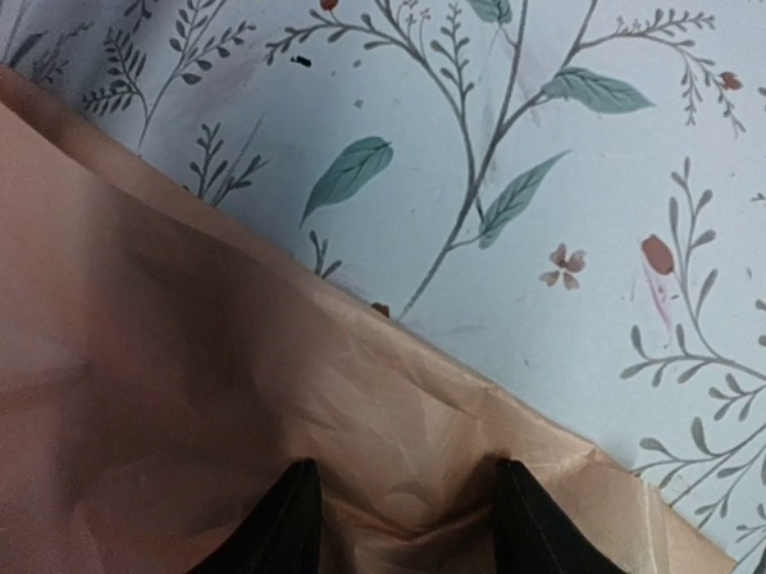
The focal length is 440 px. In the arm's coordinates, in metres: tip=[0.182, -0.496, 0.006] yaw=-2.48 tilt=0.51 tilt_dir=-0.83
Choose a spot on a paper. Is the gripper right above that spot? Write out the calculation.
Paper: at (181, 361)
Spot straight below the gripper: (407, 481)
Error right in the picture ≈ -0.055 m
Error up in the picture ≈ 0.027 m
Picture right, in the arm's axes = (cos(yaw), sin(yaw)) = (cos(-2.48), sin(-2.48)) = (-0.789, -0.614)
Picture up, in the arm's axes = (-sin(yaw), cos(yaw)) = (0.614, -0.789)
Move = error right × picture right + error up × picture up = -0.055 × (-0.789, -0.614) + 0.027 × (0.614, -0.789) = (0.060, 0.012) m
Goal = tip + move = (0.182, -0.496) + (0.060, 0.012) = (0.242, -0.484) m
Length of the move = √(0.060² + 0.012²) = 0.061 m
Lined up (within 0.02 m)? 0.061 ≥ 0.02, so no
